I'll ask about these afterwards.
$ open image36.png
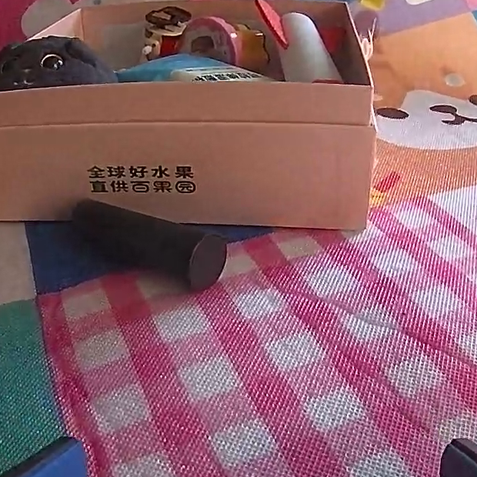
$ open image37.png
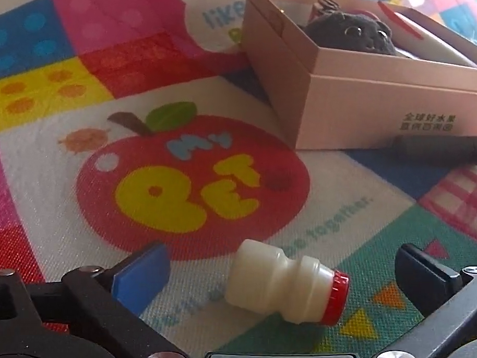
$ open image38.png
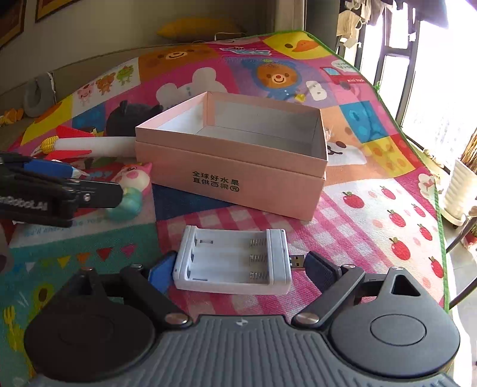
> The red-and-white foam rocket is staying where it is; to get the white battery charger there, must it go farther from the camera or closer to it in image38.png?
Farther.
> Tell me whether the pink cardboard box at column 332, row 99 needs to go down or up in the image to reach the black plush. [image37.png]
Up.
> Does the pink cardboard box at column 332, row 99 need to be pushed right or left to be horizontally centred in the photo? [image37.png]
Left.
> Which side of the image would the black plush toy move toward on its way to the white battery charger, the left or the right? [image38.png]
Right.
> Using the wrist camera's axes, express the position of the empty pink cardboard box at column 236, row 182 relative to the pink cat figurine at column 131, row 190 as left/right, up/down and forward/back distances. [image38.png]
3.7 inches to the right, 0.4 inches up, 1.1 inches forward.
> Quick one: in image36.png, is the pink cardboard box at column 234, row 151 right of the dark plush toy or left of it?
Right.
